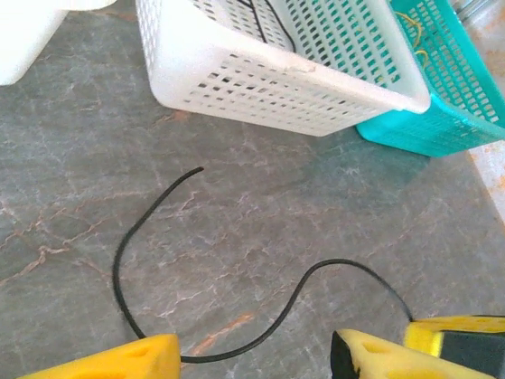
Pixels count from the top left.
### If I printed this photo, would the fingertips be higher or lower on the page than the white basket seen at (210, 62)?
lower

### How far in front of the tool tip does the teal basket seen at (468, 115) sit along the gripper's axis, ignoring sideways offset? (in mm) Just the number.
312

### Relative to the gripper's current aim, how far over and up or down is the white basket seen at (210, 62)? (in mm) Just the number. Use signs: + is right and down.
(-28, -63)

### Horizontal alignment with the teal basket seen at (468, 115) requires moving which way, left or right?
right

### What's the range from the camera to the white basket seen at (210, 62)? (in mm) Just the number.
215

